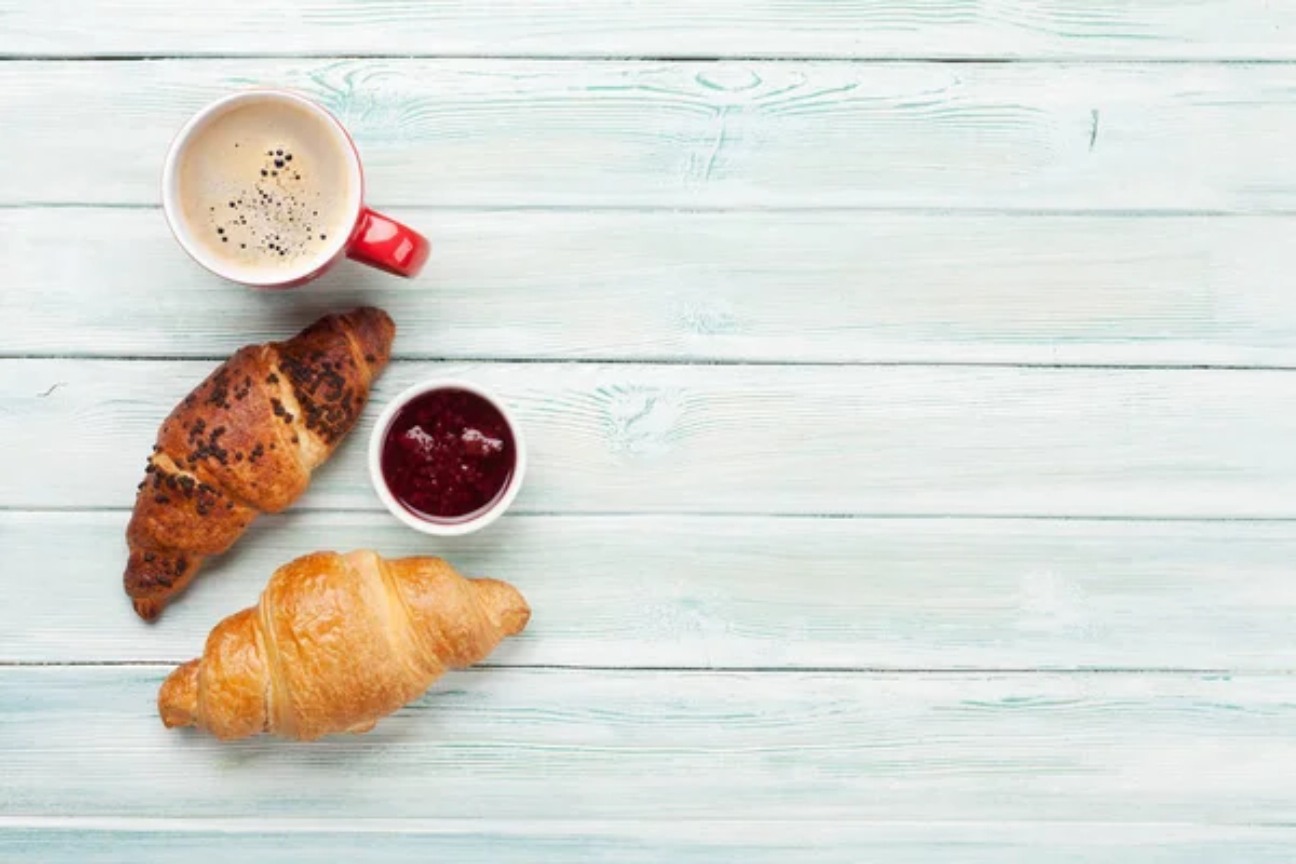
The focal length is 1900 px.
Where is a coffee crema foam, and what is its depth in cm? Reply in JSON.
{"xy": [266, 189], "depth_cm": 80.1}
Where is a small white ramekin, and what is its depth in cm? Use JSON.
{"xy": [400, 506], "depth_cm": 80.6}
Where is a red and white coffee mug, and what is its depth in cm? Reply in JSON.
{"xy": [344, 243], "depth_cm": 78.8}
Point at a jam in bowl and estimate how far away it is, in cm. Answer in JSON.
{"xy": [446, 459], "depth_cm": 80.6}
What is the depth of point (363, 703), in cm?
80.7
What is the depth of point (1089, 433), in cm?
86.4
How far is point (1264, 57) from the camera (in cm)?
86.0
